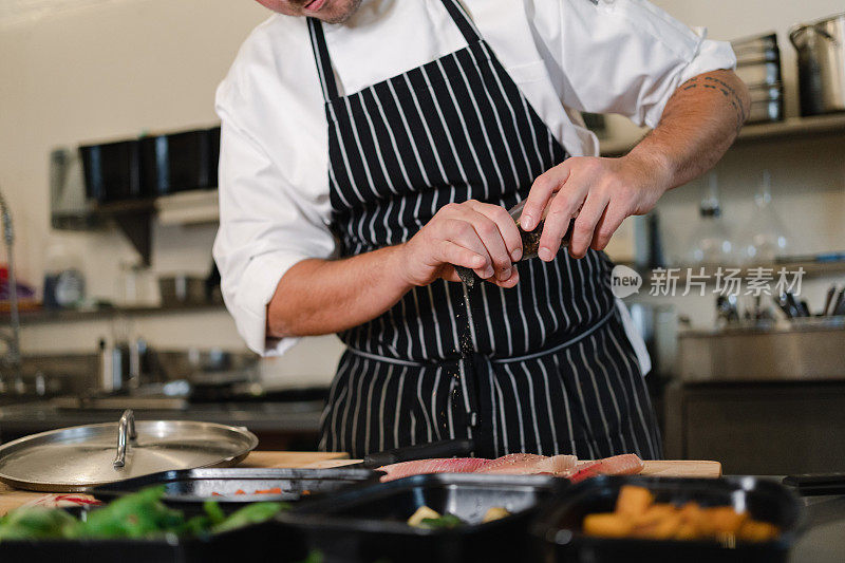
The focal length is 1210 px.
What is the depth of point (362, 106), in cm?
182.8
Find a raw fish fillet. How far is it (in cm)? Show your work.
Position in the image: (432, 467)
Edge pixels: (379, 470), (489, 462)
Span in the image = √((489 - 379)² + (470 - 462)²) = 110 px
Physical span ≈ 12.6 cm
Depth = focal length × physical span / span in the image = 1210 × 12.6 / 110 = 138.6 cm
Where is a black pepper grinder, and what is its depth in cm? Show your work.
Position in the image: (526, 242)
Edge pixels: (458, 277), (570, 220)
Span in the image = √((570 - 458)² + (277 - 220)²) = 126 px
Physical span ≈ 15.2 cm
Depth = focal length × physical span / span in the image = 1210 × 15.2 / 126 = 146.0 cm
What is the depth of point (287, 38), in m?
1.918
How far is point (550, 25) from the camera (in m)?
1.813
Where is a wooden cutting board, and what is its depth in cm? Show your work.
Position in the image: (651, 466)
Edge pixels: (302, 466), (720, 469)
Span in the image = √((720 - 302)² + (469 - 466)²) = 418 px
Physical span ≈ 49.7 cm
Depth = focal length × physical span / span in the image = 1210 × 49.7 / 418 = 143.9 cm
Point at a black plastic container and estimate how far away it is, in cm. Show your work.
Position in the image: (239, 480)
Edge pixels: (91, 492), (380, 473)
Span in the image = √((380 - 91)² + (492 - 473)²) = 290 px
Physical span ≈ 30.1 cm
Depth = focal length × physical span / span in the image = 1210 × 30.1 / 290 = 125.6 cm
